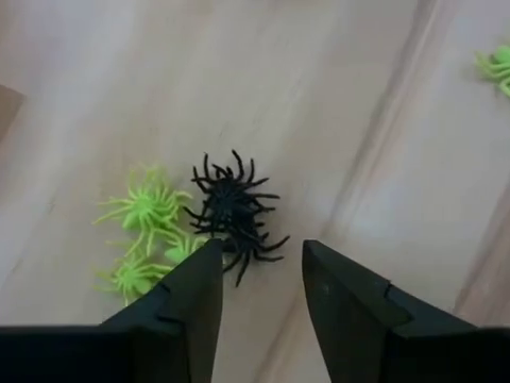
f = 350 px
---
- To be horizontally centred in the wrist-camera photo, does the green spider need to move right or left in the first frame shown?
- right
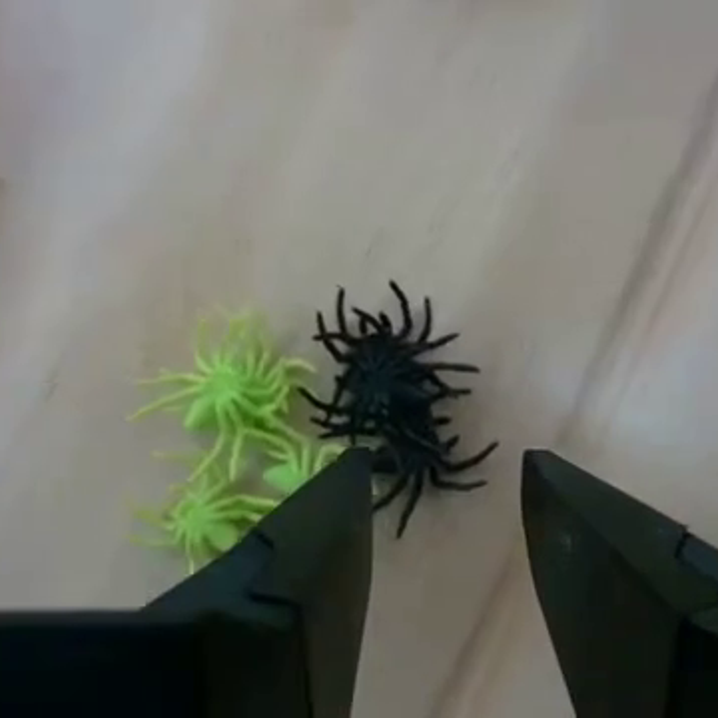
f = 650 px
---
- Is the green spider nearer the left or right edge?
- left
